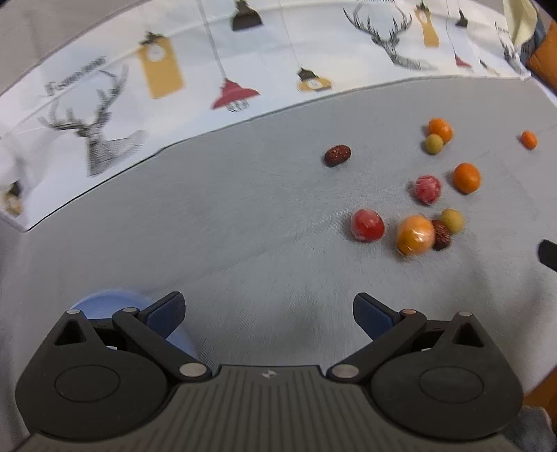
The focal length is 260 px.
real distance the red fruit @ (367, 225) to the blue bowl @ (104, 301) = 264 millimetres.
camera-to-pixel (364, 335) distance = 193 millimetres.
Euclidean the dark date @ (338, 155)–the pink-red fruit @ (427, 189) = 109 millimetres.
